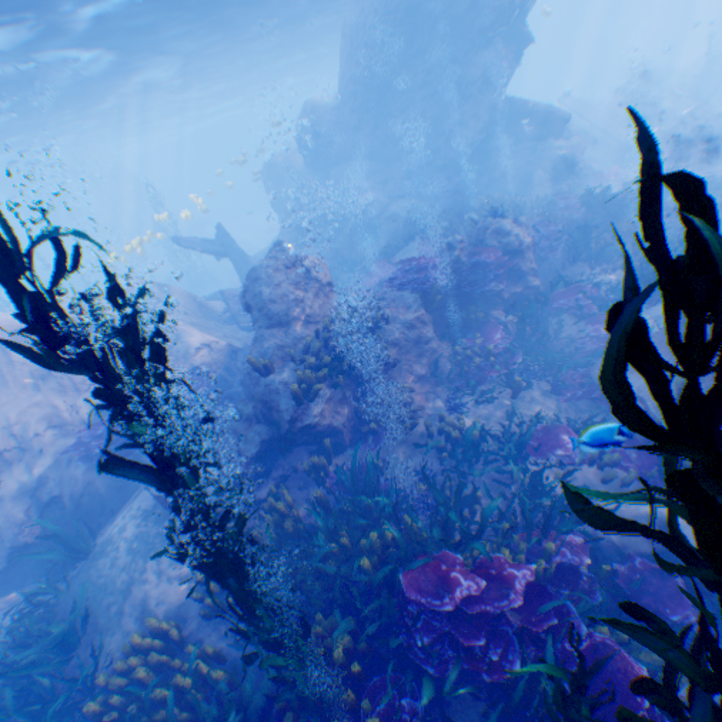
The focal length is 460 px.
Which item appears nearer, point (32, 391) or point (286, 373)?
point (286, 373)

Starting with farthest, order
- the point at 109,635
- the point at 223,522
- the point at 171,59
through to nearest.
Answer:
the point at 171,59 > the point at 109,635 > the point at 223,522

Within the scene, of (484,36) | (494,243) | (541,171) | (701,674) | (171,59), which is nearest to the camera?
(701,674)

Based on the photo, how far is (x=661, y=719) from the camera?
5.11 m

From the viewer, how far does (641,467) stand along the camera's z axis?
26.8 ft

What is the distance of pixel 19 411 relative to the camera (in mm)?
11941

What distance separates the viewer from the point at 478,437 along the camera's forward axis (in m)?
9.01

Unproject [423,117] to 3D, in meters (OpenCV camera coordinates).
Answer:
(3.14, -12.34, 22.91)

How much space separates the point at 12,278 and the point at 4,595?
468 inches

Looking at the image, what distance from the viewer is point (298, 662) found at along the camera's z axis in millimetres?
4773

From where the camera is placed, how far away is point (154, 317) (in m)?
15.1

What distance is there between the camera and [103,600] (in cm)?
855

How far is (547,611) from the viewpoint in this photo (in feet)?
18.0

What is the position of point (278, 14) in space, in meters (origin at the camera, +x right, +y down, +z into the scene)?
(-4.32, -18.24, 23.67)

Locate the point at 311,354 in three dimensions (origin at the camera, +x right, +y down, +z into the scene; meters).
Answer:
(-1.07, -0.15, 9.92)

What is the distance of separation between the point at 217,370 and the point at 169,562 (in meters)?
6.56

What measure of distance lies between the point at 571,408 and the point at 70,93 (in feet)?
98.3

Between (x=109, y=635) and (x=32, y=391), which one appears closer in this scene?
(x=109, y=635)

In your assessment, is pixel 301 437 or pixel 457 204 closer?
pixel 301 437

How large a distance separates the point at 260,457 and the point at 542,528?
5.51 metres

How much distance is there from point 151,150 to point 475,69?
6761 cm

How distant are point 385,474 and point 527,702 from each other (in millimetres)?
4417

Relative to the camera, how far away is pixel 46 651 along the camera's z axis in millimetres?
7810
